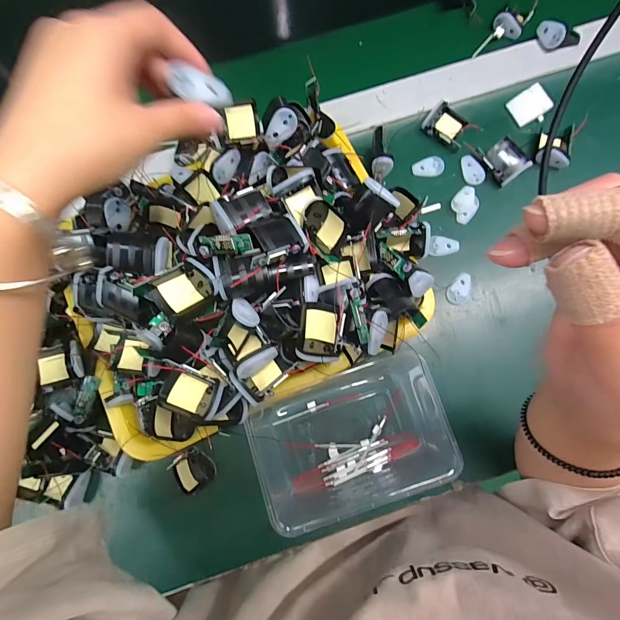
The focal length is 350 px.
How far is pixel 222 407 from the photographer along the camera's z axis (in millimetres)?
283

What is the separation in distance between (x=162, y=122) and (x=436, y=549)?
0.345m

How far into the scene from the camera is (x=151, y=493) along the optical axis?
34.2cm

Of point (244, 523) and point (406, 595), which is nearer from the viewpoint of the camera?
point (406, 595)

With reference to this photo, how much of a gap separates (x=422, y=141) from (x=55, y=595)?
485 mm

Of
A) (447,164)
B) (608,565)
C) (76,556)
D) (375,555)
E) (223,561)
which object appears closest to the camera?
(608,565)

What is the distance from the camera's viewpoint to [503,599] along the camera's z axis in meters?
0.204

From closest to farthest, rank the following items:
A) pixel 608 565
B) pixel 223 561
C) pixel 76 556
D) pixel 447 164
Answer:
pixel 608 565 → pixel 76 556 → pixel 223 561 → pixel 447 164

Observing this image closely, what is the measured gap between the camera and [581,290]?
109 millimetres

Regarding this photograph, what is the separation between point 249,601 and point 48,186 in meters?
0.302

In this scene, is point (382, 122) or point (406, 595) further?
point (382, 122)

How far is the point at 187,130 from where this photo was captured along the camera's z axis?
20.1 centimetres

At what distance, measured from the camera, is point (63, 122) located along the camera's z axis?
15.6 centimetres

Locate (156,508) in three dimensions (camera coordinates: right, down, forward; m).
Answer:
(-0.150, 0.194, 0.341)

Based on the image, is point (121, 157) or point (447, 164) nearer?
point (121, 157)

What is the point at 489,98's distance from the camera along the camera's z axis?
409mm

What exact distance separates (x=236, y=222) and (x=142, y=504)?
28.6 cm

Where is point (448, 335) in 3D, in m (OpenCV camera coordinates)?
(0.146, 0.027, 0.368)

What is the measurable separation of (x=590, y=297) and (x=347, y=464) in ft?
0.908

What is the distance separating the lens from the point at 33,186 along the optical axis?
152mm

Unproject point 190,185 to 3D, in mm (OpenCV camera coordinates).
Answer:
(-115, -120, 337)

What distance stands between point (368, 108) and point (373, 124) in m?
0.023

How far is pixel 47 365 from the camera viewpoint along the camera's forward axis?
1.072 ft
